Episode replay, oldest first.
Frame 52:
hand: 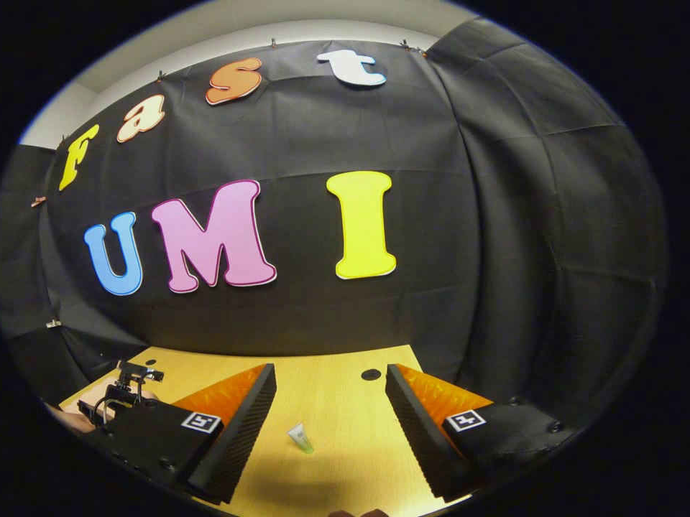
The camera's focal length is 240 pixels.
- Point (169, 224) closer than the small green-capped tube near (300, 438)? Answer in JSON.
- {"value": false}
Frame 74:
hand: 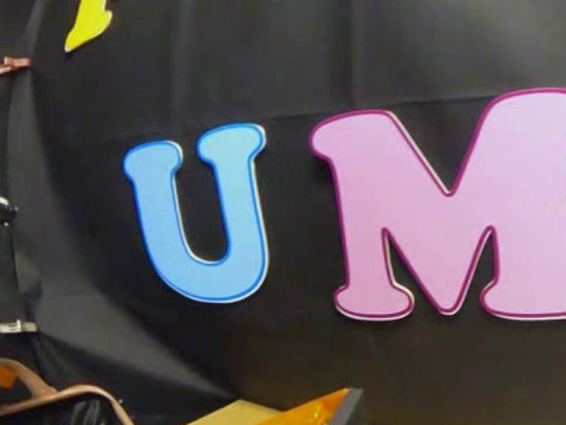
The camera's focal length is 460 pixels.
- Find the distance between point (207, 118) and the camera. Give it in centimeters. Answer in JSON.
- {"value_cm": 71.9}
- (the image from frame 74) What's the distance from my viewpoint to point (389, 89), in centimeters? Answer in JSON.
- {"value_cm": 53.6}
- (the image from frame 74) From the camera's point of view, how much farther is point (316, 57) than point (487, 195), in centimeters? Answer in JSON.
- {"value_cm": 11.5}
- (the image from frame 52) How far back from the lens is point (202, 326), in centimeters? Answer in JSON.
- {"value_cm": 61.6}
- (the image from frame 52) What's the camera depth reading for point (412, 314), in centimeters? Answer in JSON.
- {"value_cm": 66.3}
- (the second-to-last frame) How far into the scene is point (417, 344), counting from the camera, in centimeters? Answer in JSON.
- {"value_cm": 69.6}
